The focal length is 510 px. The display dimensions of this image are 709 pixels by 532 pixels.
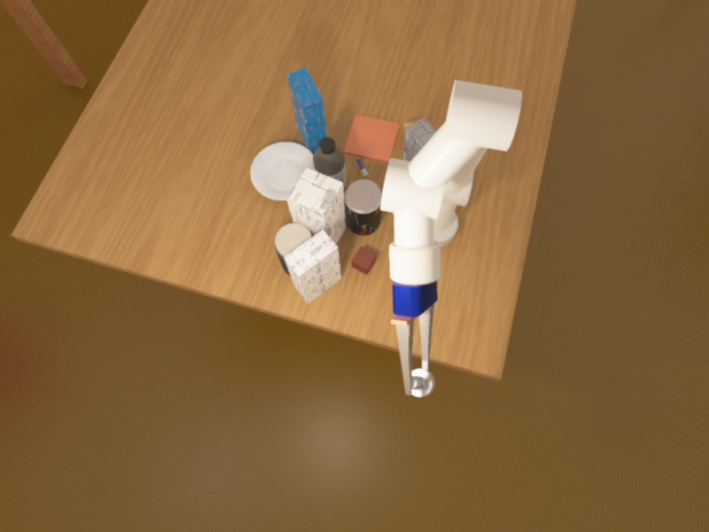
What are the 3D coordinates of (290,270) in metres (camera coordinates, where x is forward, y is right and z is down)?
(0.914, -0.114, 0.009)

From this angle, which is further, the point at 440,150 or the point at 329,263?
the point at 329,263

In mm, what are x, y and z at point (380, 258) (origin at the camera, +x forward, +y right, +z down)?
(1043, 53, -15)

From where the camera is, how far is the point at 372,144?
1132 mm

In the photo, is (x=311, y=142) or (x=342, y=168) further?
(x=311, y=142)

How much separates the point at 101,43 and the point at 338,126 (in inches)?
63.05

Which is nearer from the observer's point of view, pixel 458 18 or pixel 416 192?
pixel 416 192

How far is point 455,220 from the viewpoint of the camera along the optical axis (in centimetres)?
103.2

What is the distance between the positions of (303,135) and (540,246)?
108.5cm

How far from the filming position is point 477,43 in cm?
123.7

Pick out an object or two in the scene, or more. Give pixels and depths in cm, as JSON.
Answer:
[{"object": "can", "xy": [362, 207], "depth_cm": 96.1}, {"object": "plate", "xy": [280, 168], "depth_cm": 111.5}, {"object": "bolt", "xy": [422, 383], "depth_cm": 71.3}, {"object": "box", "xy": [315, 266], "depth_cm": 87.5}]

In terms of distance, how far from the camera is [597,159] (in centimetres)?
196.6

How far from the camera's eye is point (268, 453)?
63.11 inches

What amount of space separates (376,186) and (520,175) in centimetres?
34.5

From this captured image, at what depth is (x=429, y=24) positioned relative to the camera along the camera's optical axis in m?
1.260

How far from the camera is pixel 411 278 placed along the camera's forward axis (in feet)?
2.132

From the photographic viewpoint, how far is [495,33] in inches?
49.13

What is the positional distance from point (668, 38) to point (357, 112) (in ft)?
5.785
